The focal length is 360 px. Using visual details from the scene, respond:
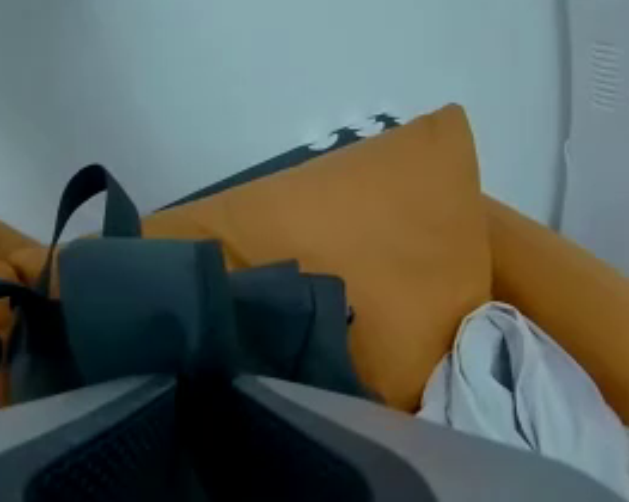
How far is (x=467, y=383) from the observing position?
1.185 ft

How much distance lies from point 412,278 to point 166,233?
25.2cm

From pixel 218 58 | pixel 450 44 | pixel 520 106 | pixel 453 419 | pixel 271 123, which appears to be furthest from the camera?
pixel 520 106

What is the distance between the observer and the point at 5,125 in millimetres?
319

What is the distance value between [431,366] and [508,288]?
13.8 centimetres

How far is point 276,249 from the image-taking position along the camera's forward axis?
0.34 meters

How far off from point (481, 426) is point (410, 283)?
0.16 metres

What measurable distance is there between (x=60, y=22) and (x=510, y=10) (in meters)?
0.70

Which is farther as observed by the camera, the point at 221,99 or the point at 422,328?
the point at 221,99

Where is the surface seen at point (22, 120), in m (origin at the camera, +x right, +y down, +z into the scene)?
(-0.349, -0.158, 0.327)

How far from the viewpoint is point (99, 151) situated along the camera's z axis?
0.39 m

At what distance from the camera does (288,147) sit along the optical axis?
19.53 inches

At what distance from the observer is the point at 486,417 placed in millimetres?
354

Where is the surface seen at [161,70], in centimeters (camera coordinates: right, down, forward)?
(-17.8, -22.1, 37.7)

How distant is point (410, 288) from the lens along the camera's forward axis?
37.8cm

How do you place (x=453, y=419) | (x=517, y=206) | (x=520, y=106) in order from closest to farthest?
(x=453, y=419) < (x=520, y=106) < (x=517, y=206)

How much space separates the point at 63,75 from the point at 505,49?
0.70 meters

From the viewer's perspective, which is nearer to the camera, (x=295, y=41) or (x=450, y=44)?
(x=295, y=41)

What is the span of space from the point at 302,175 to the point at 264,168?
12.7cm

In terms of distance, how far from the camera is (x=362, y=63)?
0.48 m

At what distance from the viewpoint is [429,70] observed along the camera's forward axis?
20.99 inches

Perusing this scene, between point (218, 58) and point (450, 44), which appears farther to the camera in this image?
point (450, 44)

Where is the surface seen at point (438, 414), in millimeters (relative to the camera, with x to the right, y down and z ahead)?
(130, 164, 363)
